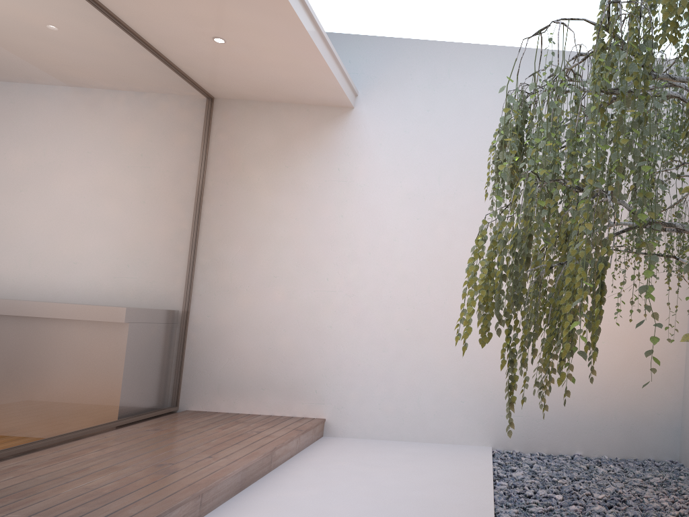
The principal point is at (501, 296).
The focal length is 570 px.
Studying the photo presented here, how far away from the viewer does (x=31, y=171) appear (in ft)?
9.24

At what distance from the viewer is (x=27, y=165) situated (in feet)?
9.15

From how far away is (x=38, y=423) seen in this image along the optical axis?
300cm

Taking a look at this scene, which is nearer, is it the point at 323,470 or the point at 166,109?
the point at 323,470

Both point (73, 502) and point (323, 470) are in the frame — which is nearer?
point (73, 502)

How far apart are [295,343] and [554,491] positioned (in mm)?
2343

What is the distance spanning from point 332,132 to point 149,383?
2.26 meters

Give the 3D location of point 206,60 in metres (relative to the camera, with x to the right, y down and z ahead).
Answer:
(-2.04, -1.60, 3.84)

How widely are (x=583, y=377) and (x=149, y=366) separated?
124 inches

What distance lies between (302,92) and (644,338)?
129 inches

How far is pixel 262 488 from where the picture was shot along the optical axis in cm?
300

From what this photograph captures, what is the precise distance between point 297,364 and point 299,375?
0.28 feet

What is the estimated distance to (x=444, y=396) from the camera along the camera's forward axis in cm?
442

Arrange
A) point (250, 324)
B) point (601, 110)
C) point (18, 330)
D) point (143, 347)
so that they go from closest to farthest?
point (601, 110), point (18, 330), point (143, 347), point (250, 324)

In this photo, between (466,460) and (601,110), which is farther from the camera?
(466,460)

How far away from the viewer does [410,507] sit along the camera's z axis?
2857 mm

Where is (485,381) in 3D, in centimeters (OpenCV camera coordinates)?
(-13, 66, 444)

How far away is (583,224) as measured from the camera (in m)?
1.65

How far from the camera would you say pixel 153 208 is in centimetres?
384

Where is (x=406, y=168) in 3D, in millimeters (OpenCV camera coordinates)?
(-793, -1021, 4509)

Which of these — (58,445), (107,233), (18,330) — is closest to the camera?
(18,330)

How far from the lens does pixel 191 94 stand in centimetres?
418

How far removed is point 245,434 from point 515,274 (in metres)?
2.83
